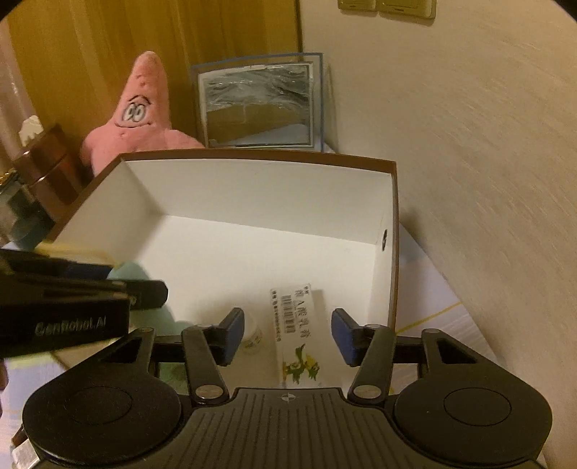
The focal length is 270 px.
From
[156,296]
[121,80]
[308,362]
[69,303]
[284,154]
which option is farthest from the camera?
[121,80]

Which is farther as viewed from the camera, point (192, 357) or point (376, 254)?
point (376, 254)

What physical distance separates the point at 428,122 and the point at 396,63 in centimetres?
7.6

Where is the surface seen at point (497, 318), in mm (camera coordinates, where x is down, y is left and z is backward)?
(68, -211, -202)

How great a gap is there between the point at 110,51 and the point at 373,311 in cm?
52.3

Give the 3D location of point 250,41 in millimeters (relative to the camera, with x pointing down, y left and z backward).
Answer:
(-357, 62, -357)

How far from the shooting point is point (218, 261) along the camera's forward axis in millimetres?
316

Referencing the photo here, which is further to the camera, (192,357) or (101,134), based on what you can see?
(101,134)

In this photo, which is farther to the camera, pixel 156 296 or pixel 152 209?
pixel 152 209

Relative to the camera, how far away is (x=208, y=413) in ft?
0.161

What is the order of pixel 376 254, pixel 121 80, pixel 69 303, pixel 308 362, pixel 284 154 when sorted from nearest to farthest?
pixel 69 303 → pixel 308 362 → pixel 284 154 → pixel 376 254 → pixel 121 80

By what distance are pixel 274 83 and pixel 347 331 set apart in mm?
386

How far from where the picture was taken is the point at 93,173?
35.2 centimetres

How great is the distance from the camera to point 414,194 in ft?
0.953

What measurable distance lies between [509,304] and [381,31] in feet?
1.024

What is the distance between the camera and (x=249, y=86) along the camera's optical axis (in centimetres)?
36.3

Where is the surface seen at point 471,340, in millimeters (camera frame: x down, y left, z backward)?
(94, -193, -221)

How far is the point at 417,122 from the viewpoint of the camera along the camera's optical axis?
238 millimetres

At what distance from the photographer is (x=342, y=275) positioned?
0.288 meters

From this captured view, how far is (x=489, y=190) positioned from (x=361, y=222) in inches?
5.53

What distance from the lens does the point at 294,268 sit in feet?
0.985

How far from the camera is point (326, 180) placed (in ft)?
0.825

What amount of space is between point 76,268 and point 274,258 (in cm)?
21.2
